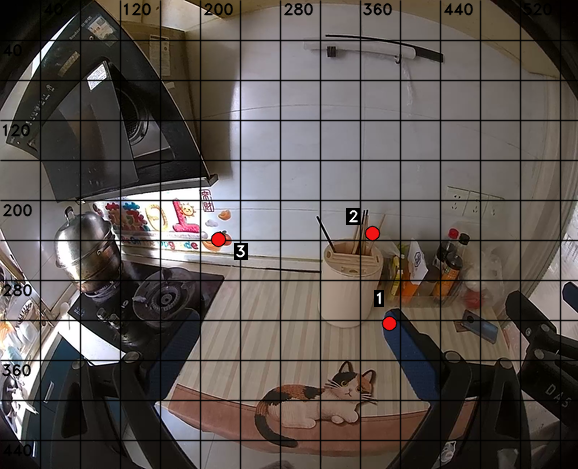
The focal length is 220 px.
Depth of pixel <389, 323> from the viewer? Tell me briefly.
It's 108mm away.
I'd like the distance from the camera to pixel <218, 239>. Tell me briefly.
It's about 714mm away.
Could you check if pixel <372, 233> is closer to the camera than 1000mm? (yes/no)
yes
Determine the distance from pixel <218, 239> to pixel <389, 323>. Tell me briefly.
approx 682mm
